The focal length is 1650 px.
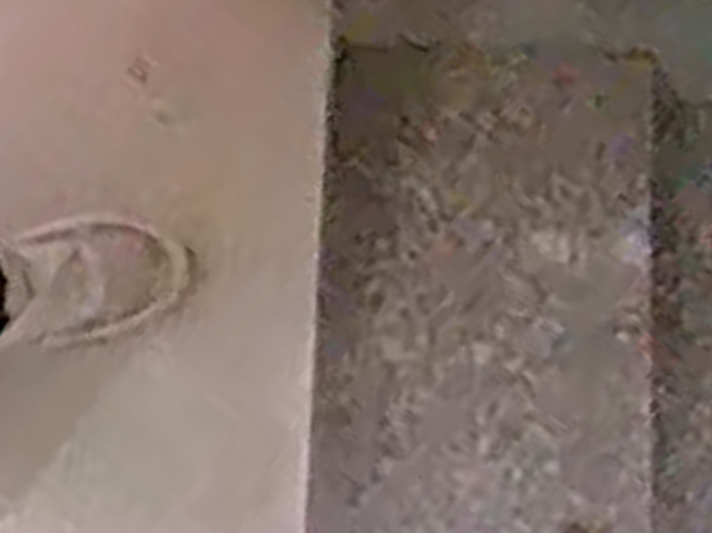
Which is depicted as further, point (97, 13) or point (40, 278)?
point (97, 13)

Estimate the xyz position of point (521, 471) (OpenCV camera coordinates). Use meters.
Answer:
(0.129, 0.159, 1.286)

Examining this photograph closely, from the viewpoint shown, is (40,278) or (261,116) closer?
(40,278)

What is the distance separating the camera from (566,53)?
1.336m

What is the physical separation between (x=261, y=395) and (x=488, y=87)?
30.7 cm

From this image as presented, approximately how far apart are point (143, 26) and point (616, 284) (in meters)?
0.423

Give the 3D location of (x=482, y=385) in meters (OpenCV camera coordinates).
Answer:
(0.099, 0.093, 1.295)

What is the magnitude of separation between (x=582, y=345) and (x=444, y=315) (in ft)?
0.366

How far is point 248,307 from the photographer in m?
1.262

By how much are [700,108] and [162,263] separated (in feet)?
1.647

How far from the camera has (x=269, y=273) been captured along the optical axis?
4.179ft

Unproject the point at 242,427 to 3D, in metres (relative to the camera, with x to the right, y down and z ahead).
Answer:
(-0.084, 0.119, 1.226)

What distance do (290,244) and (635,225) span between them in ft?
0.903

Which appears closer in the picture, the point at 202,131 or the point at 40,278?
the point at 40,278

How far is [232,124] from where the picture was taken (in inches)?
50.42

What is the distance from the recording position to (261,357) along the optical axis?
4.117ft

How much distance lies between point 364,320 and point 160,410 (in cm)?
18.8

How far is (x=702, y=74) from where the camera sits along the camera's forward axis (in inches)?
54.12

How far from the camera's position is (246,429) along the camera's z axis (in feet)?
4.022

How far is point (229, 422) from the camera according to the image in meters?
1.222

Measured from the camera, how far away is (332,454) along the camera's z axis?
1295 mm
